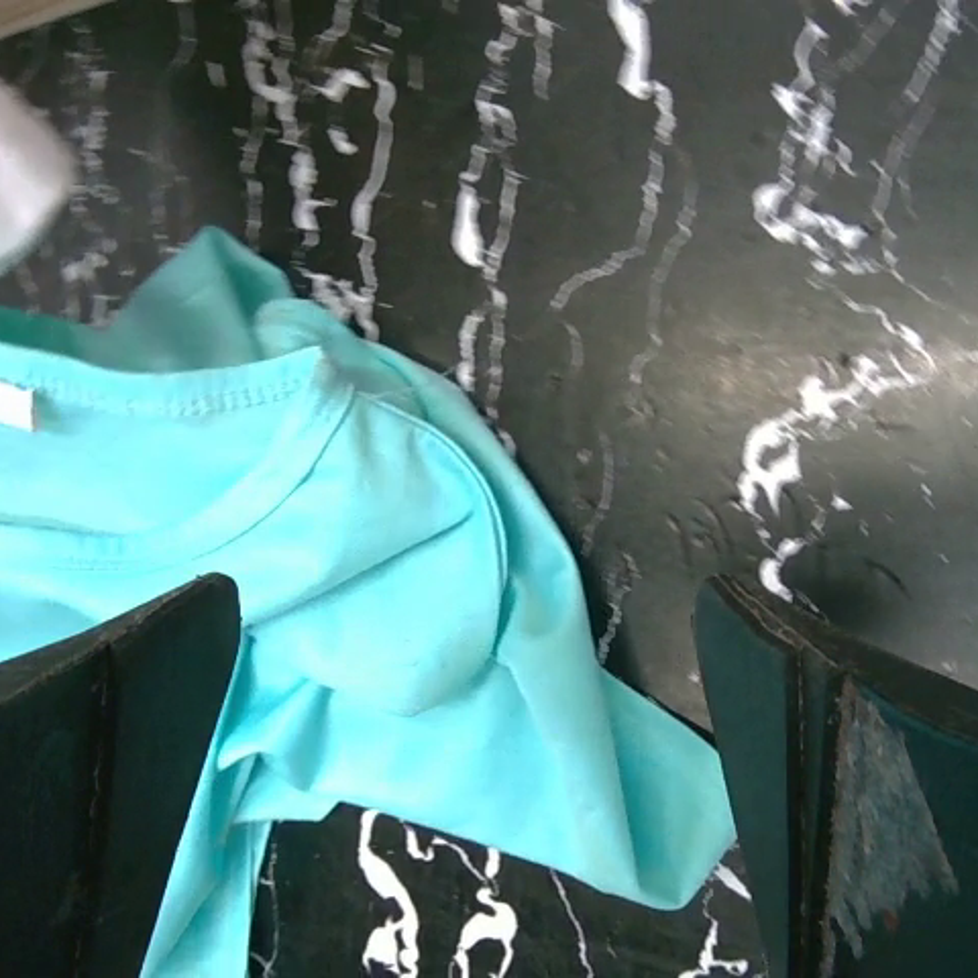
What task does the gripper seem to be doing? It seems to be handling a piece of clothing, perhaps to fold or move it.
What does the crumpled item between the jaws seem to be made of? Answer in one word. Fabric
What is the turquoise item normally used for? Wearing on the upper body
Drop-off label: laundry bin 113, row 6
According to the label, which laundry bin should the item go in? It should go in laundry bin 113.
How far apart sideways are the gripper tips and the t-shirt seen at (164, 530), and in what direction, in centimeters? 9.6cm to the left
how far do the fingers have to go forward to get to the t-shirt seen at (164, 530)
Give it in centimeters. about 6.6cm
